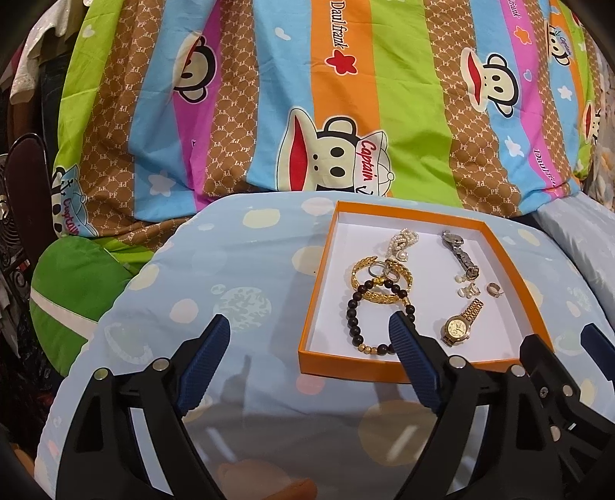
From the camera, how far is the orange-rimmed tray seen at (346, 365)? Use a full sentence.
From where the picture was taken, the orange-rimmed tray seen at (346, 365) is about 12.8 cm away.
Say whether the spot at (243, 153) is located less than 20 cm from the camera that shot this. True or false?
false
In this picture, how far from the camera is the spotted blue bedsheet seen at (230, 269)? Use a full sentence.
Measured from the camera, the spotted blue bedsheet seen at (230, 269) is 23.6 cm away.
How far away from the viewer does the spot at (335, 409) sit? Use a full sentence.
The distance from the camera to the spot at (335, 409) is 12.6 cm.
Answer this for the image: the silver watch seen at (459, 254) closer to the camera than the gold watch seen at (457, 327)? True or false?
false
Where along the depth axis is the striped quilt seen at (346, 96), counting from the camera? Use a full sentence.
The striped quilt seen at (346, 96) has a depth from the camera of 37.6 cm.
